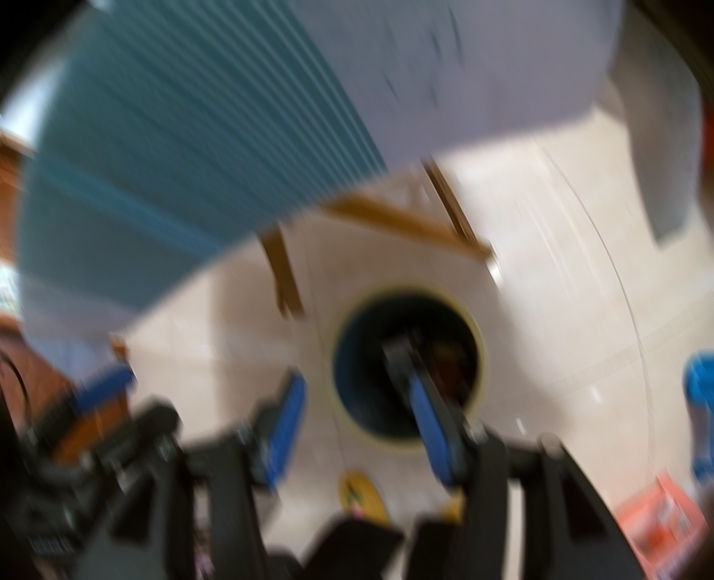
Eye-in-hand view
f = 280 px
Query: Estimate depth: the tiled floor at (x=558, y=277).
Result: Roughly 0.484 meters from the viewpoint.
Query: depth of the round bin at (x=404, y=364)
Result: Around 0.547 meters.
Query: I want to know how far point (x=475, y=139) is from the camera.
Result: I'd say 0.092 meters.
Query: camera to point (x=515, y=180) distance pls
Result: About 0.560 meters.
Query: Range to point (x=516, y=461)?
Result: The depth is 0.065 meters.
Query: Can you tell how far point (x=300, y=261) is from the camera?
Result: 0.775 meters.
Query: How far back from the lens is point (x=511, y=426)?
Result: I'd estimate 0.467 meters.
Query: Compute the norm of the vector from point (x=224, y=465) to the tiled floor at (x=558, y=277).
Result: approx 0.651 meters
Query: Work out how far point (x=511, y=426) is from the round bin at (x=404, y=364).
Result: Around 0.274 meters.
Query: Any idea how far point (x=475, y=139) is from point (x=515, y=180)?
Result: Just about 0.639 meters.
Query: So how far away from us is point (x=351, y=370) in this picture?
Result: Somewhere near 0.446 meters.
